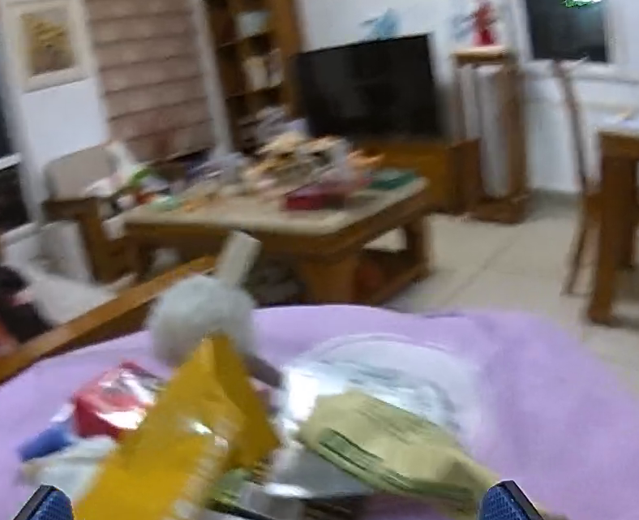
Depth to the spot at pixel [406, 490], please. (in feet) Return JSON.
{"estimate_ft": 0.6}
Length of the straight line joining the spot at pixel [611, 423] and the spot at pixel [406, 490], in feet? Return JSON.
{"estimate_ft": 0.5}
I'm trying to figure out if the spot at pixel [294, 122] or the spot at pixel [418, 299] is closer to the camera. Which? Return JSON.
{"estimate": "spot at pixel [418, 299]"}
